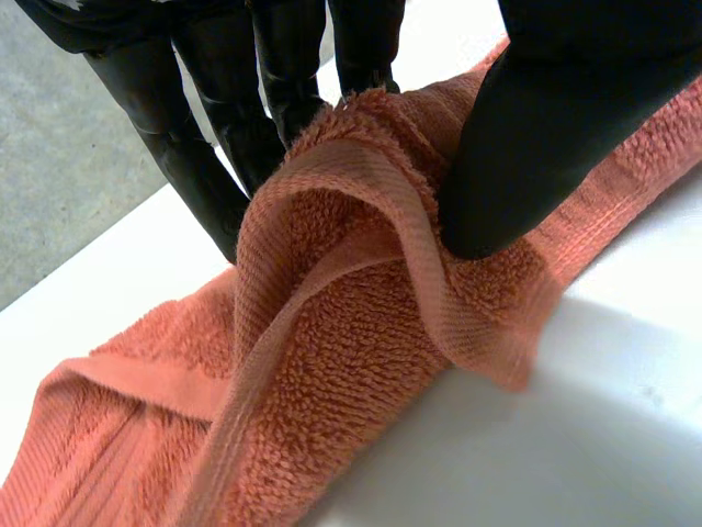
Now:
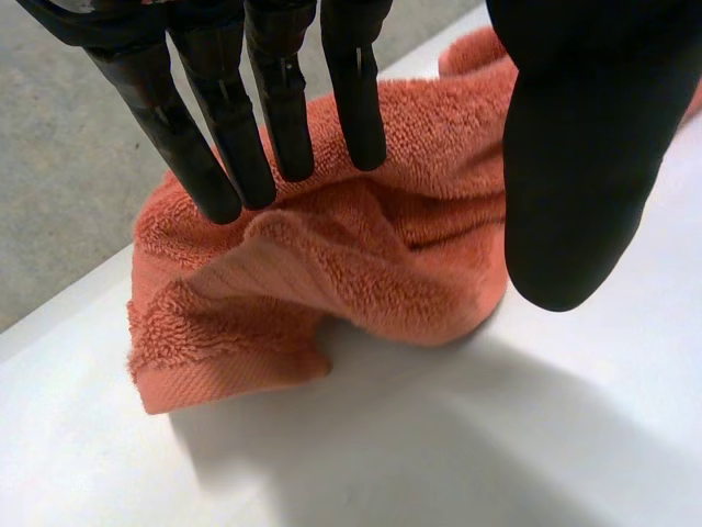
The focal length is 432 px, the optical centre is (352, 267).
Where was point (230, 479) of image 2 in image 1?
out of view
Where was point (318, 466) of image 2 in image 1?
out of view
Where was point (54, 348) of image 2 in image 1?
out of view
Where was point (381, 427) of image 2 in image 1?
out of view
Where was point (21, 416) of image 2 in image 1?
out of view
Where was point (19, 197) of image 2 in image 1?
out of view
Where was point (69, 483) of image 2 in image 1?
out of view
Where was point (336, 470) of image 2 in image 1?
out of view
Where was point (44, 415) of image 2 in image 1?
out of view
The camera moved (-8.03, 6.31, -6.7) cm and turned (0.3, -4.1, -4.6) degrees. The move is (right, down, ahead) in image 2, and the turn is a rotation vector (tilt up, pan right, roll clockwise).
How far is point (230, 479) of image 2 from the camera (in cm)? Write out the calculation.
Same point in image 1: out of view, so can't triangulate
Estimated depth ≈ 20.2 cm
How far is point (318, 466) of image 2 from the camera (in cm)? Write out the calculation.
Same point in image 1: out of view, so can't triangulate
Estimated depth ≈ 18.6 cm
